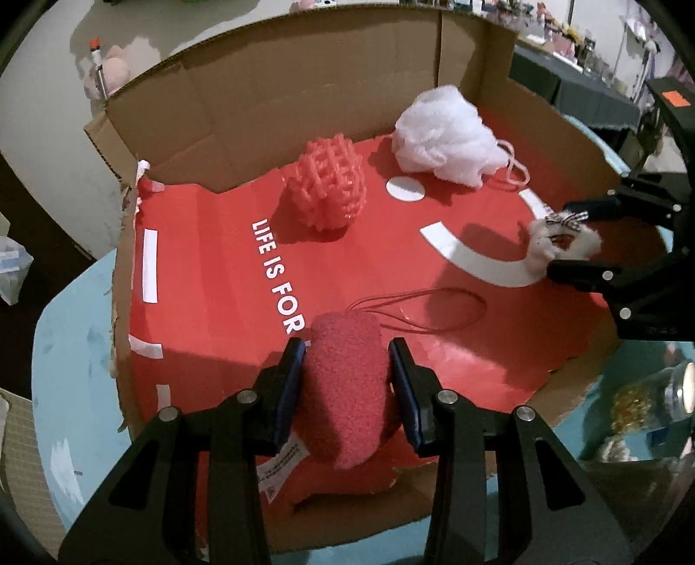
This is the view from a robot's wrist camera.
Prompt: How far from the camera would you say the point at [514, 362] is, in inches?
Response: approximately 5.3 inches

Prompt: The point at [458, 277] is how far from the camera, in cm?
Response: approximately 16.5 centimetres

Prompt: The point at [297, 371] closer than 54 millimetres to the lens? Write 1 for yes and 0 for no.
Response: 0

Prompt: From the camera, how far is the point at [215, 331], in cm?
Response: approximately 14.6 centimetres

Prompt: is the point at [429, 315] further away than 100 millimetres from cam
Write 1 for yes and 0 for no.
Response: 1

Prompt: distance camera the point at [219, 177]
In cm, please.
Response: approximately 20.8 centimetres

